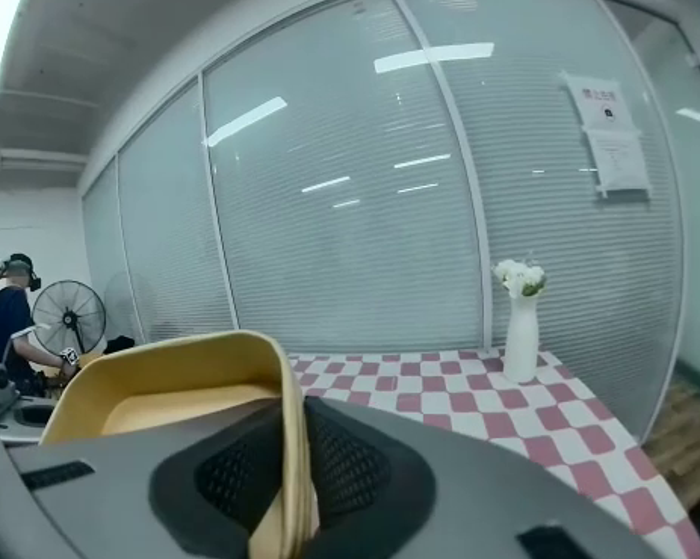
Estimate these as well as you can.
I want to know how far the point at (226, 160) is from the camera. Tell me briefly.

I'd estimate 92.5 cm.

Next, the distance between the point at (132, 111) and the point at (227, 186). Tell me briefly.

That's roughly 135.7 cm.

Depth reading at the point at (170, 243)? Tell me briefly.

Somewhere near 108.6 cm.

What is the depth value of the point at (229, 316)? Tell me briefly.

Its depth is about 105.1 cm.

